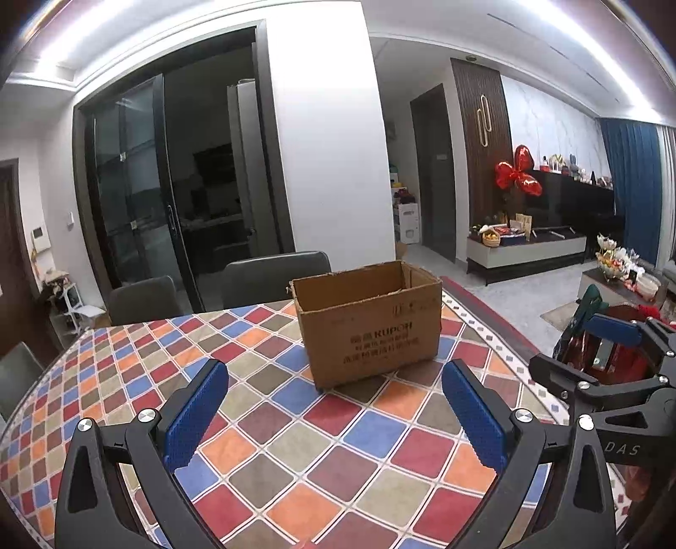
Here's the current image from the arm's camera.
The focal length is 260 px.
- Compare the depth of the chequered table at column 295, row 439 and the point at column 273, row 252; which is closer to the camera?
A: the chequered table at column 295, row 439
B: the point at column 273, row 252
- A
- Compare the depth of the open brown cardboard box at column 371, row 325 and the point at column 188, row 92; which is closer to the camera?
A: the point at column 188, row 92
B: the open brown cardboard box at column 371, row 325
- B
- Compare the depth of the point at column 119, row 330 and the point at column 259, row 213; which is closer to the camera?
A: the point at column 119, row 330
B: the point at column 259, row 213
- A
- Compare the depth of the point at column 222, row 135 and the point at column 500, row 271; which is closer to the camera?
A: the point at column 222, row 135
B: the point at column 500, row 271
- A
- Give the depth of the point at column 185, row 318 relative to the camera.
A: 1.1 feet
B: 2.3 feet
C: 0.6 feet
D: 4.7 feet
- B
